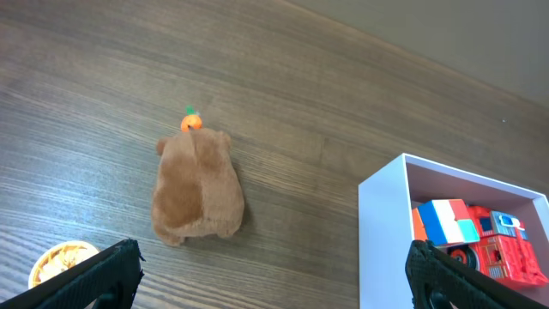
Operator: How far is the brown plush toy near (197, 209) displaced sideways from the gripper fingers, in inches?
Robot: 2.4 inches to the left.
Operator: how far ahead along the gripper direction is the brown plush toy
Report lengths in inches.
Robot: 4.2 inches.
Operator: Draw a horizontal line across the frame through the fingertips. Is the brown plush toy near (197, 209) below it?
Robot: No.
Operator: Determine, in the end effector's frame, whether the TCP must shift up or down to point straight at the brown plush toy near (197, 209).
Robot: Down.
